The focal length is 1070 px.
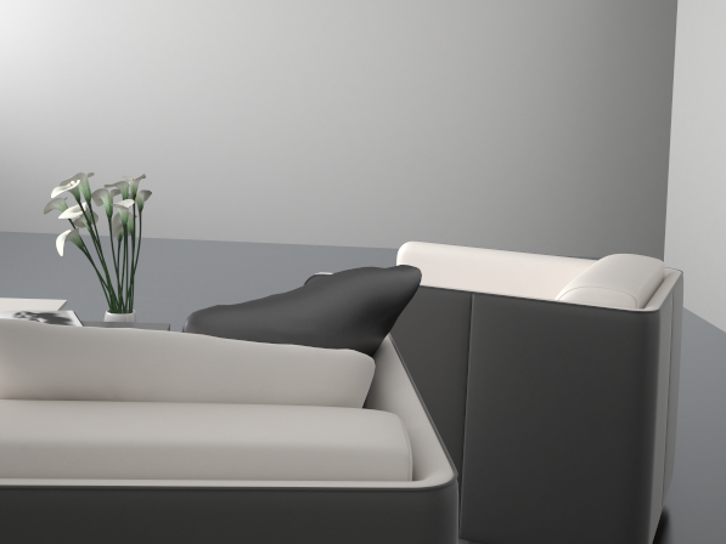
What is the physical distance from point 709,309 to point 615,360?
345 cm

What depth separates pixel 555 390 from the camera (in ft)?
8.66

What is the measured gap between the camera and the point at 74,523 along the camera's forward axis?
135cm

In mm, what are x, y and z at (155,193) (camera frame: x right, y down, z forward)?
(-1477, -561, 7719)

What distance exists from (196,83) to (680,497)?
521cm

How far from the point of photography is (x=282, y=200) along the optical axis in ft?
25.5

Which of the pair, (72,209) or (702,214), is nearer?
(72,209)

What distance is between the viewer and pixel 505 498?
2.73 meters

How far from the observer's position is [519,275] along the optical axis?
3360mm

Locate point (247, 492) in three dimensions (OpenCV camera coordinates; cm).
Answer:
(-14, 26, 136)

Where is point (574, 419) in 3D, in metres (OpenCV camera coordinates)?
(0.50, 0.35, 2.63)

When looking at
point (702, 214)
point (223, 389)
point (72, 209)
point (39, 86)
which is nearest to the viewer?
point (223, 389)

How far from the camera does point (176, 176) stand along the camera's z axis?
7.71 metres

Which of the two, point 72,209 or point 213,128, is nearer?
point 72,209

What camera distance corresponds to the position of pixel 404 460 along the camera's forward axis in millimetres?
1430

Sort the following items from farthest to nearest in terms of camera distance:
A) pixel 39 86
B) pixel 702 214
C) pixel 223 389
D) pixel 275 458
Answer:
1. pixel 39 86
2. pixel 702 214
3. pixel 223 389
4. pixel 275 458

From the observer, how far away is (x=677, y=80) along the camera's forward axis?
627cm

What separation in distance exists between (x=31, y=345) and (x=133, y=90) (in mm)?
6366

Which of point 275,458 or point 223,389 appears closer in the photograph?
point 275,458

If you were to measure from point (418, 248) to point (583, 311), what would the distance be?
963 mm

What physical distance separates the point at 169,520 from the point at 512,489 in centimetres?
150

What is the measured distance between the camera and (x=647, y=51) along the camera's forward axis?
770 centimetres

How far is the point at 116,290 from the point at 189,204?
1.97 metres
